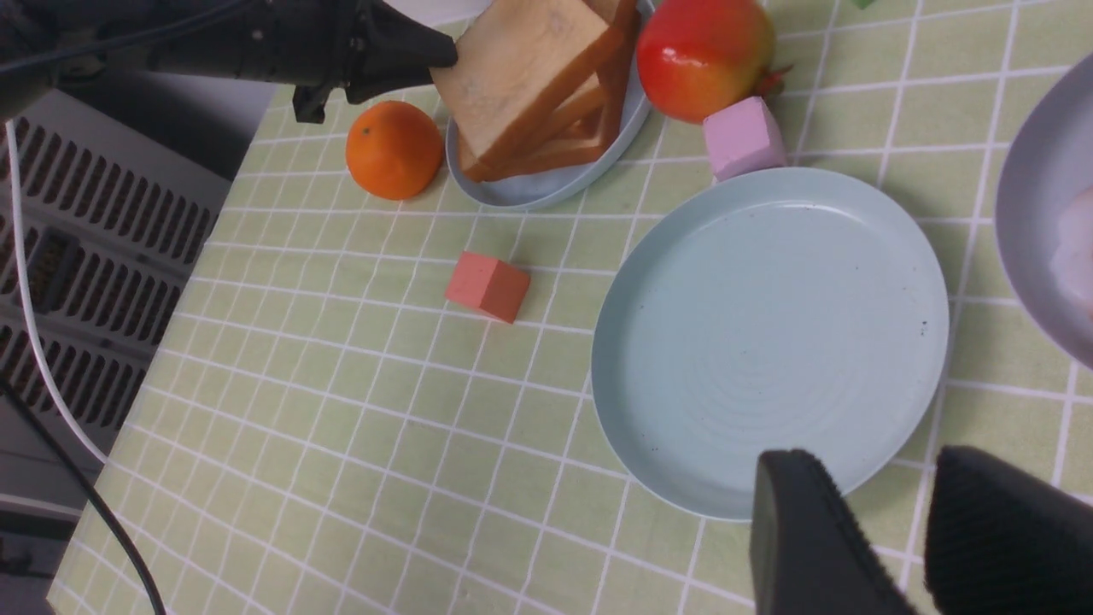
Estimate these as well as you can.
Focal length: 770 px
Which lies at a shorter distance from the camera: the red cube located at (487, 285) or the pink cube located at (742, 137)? The pink cube.
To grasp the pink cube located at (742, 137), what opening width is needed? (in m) 0.038 m.
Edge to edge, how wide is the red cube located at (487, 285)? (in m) 0.049 m.
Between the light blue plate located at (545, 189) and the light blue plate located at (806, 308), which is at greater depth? The light blue plate located at (545, 189).
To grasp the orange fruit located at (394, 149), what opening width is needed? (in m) 0.075 m.
